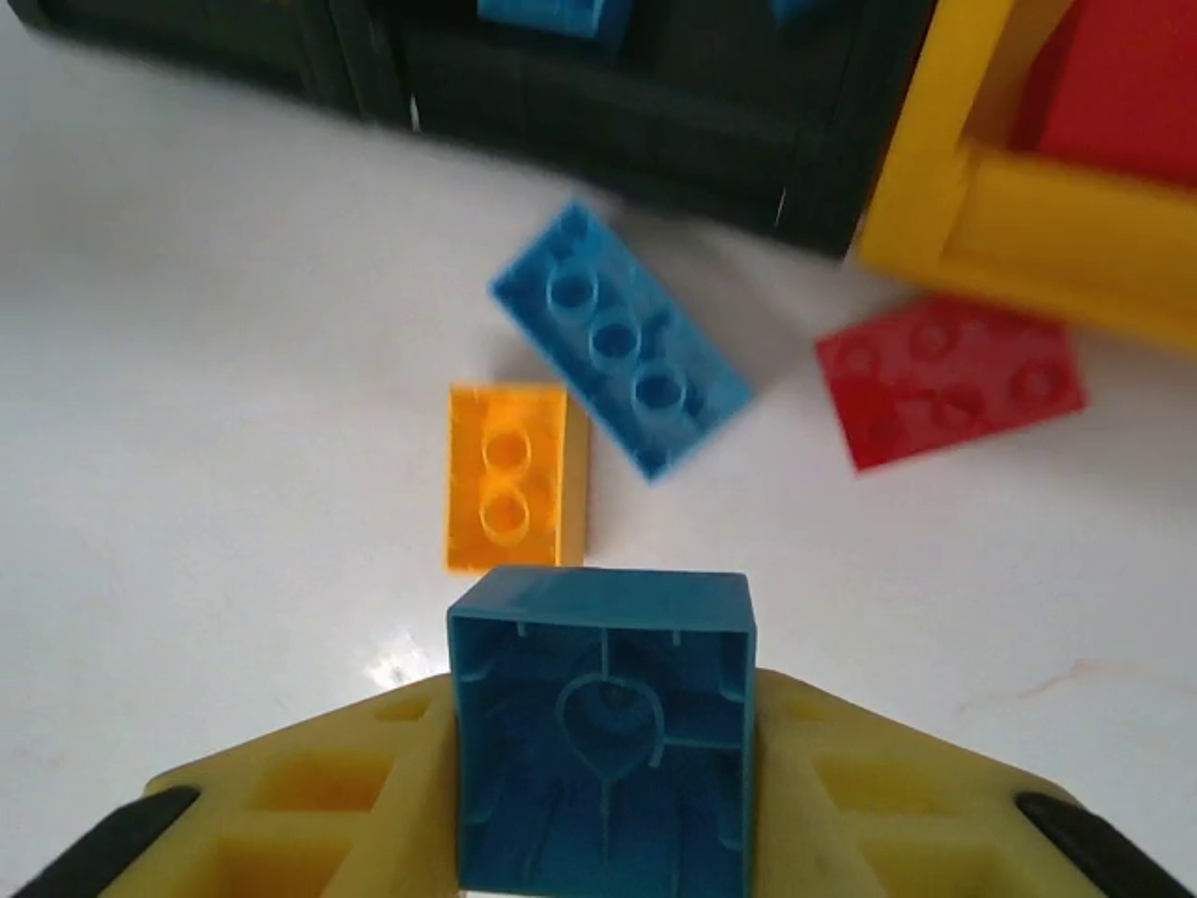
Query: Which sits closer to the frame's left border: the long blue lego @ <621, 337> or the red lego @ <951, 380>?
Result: The long blue lego.
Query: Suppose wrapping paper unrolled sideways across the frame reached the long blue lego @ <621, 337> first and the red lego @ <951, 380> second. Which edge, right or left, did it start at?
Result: Left.
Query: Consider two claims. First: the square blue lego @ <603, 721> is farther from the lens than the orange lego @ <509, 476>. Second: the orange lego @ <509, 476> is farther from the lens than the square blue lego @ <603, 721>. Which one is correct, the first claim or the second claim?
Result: The second claim.
